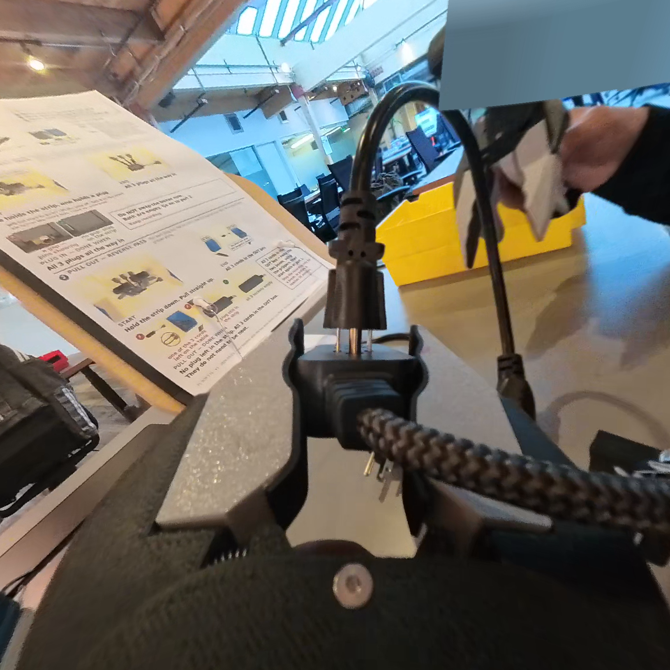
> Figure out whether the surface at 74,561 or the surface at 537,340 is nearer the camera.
surface at 74,561
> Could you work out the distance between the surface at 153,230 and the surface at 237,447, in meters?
0.383
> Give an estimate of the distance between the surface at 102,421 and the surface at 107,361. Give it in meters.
3.364
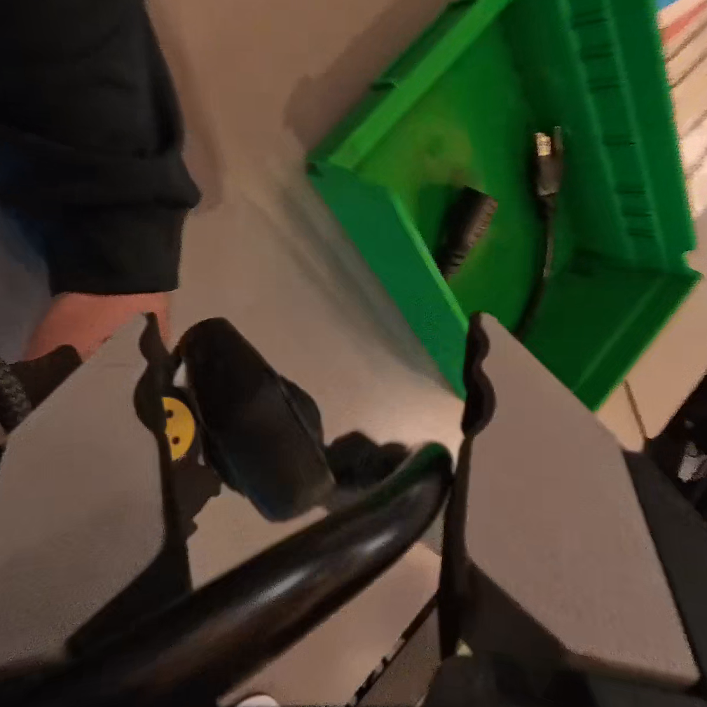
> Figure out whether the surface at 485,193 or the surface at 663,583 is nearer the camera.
surface at 663,583
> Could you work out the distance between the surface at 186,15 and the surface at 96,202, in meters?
0.131
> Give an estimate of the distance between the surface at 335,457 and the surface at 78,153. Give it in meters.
0.159
